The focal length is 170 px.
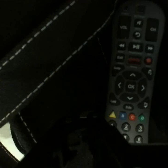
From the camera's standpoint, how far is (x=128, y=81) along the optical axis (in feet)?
0.49

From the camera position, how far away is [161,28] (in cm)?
14.2

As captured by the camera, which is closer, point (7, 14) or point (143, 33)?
point (7, 14)

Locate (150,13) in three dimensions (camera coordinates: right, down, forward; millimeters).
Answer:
(57, -60, 142)

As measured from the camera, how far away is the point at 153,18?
142mm

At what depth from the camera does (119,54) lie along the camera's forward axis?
0.15 m

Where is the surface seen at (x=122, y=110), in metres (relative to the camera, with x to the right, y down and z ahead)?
(0.035, 0.024, 0.152)

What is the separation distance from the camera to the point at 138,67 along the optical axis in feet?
0.48

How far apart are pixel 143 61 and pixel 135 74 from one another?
13 mm

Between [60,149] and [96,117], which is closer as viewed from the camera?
[60,149]

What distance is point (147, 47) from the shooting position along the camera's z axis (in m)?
0.14

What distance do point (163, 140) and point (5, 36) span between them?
6.33 inches

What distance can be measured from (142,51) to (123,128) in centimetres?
7.1

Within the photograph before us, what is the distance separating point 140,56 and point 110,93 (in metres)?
0.04

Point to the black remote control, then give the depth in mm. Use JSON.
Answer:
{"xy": [130, 86], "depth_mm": 149}

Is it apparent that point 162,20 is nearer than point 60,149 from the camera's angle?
No

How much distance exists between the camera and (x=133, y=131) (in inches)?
5.94

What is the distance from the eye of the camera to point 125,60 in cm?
14.9
